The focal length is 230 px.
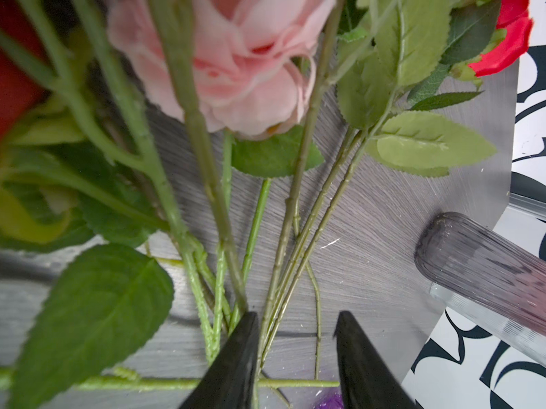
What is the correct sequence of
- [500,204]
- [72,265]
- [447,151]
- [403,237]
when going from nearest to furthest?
[72,265], [447,151], [403,237], [500,204]

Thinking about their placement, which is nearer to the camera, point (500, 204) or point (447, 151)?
point (447, 151)

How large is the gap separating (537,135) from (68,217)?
69.4cm

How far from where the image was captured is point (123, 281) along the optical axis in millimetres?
78

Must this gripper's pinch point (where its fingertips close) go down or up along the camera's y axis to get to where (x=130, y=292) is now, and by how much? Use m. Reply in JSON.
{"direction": "up", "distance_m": 0.021}

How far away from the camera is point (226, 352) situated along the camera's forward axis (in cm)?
7.3

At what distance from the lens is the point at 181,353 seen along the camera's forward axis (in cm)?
15.7

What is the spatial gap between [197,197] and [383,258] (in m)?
0.240

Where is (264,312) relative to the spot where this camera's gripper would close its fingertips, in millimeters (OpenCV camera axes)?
(-15, 29, 80)

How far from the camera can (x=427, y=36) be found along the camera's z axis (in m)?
0.093

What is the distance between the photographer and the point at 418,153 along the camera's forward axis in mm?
127

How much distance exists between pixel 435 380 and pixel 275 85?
93.1cm

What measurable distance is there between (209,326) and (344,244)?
13.3 centimetres

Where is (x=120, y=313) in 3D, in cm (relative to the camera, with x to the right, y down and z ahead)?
(-4.5, 3.0, 7.4)

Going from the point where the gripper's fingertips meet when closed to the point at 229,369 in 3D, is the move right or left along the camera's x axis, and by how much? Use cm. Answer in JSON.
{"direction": "left", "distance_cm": 2.1}

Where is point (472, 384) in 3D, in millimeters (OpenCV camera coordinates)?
(556, 470, 600)

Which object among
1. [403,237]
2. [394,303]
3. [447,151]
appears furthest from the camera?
[394,303]

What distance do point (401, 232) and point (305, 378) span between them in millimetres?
201

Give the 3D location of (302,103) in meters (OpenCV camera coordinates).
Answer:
(0.010, -0.031, 0.074)

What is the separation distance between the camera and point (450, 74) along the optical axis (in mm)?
158

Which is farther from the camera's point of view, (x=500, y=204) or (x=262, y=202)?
(x=500, y=204)

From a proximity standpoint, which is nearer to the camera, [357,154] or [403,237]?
[357,154]

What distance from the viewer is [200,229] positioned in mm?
130

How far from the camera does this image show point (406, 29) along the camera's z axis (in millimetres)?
94

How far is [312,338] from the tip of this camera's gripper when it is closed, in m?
0.179

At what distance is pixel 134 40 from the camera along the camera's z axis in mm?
57

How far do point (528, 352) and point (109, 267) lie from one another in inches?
23.60
